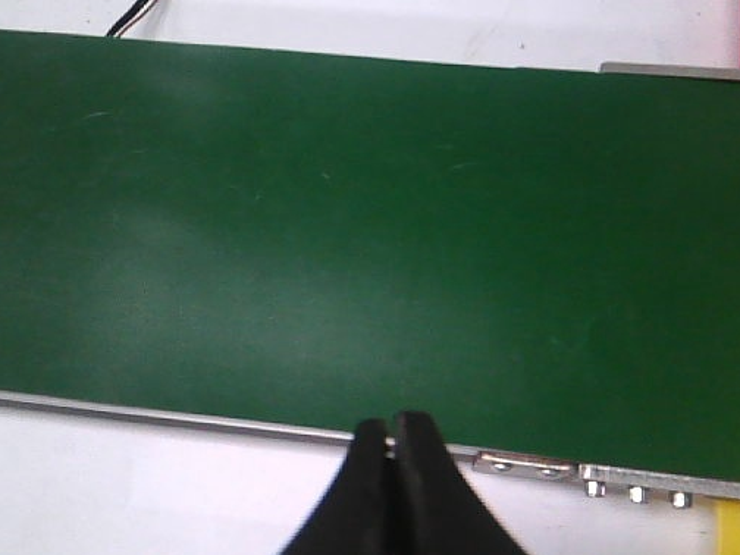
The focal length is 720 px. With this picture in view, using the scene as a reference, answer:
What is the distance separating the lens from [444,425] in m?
0.246

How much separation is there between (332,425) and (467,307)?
63mm

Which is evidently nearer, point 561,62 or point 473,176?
point 473,176

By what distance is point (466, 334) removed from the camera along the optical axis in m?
0.256

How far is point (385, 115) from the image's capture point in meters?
0.285

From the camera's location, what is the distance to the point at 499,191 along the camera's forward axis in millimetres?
271

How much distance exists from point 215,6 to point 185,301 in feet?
0.643

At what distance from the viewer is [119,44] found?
305 millimetres

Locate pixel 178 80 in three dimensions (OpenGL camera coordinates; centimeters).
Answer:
(-7.8, 8.0, -29.8)

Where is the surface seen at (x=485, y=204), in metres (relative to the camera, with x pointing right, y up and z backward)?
(0.043, 0.027, -0.270)

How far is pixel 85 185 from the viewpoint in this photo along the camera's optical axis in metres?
0.287

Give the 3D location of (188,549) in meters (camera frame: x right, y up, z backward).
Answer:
(-0.076, -0.114, -0.308)

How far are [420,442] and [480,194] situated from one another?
0.182 meters

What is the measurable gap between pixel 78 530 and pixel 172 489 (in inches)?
1.67

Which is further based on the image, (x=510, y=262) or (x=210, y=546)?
(x=210, y=546)

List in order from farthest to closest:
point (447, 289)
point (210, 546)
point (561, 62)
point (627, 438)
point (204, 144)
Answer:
point (561, 62) > point (210, 546) > point (204, 144) > point (447, 289) > point (627, 438)

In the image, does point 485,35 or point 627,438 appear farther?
point 485,35

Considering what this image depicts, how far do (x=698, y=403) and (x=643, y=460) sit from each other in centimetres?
2.7

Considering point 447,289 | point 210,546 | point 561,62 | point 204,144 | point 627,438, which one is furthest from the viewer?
point 561,62

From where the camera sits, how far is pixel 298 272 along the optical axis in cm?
26.8

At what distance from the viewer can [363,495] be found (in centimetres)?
8.8

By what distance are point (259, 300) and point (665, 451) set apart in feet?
0.490

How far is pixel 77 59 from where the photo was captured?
0.305m
